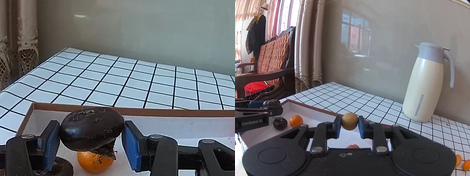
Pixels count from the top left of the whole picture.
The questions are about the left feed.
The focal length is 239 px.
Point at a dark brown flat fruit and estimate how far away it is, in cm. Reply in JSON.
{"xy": [91, 128], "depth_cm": 13.2}
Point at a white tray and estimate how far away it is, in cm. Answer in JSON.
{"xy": [172, 126], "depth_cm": 28.5}
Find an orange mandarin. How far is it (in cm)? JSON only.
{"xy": [95, 162], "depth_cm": 22.9}
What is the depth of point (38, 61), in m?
0.659
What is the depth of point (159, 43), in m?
0.572
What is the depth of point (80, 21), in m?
0.627
